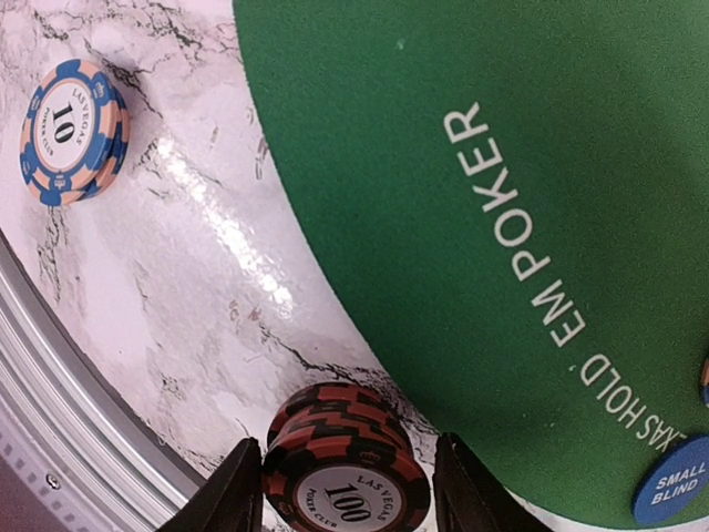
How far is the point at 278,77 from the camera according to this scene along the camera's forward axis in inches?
3.49

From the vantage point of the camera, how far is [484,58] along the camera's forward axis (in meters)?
0.082

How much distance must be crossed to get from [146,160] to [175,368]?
2.56 inches

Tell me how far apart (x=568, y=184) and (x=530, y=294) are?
0.102ft

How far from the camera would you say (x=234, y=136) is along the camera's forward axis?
0.094 metres

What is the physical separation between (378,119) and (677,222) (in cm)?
9.5

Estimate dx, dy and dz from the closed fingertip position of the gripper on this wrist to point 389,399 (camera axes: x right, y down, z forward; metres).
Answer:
(0.012, -0.012, 0.012)

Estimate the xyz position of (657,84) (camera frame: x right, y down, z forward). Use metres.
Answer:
(0.091, -0.052, 0.077)

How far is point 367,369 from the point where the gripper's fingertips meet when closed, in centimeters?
2.5

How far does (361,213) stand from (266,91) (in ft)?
0.131

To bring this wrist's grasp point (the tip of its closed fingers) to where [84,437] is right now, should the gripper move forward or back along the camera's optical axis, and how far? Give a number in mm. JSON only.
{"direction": "forward", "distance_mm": 35}

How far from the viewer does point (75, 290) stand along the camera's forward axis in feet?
0.361

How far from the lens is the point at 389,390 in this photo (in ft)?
0.344

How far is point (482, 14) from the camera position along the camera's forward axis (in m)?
0.080

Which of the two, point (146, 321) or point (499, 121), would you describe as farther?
point (146, 321)

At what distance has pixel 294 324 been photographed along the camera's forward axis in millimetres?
104

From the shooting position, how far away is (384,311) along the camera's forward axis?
98mm

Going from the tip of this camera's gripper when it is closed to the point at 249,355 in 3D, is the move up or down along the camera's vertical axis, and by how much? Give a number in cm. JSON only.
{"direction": "up", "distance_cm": 2.5}

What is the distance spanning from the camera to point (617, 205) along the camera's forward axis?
0.086 m

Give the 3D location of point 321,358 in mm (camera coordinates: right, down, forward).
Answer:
(-7, 27, 105)

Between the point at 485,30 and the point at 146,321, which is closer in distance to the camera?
the point at 485,30

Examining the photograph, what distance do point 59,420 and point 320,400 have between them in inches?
5.17

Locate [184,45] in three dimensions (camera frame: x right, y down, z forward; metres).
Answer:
(-0.046, -0.062, 0.090)

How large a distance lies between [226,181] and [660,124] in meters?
0.126

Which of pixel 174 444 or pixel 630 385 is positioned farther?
pixel 174 444
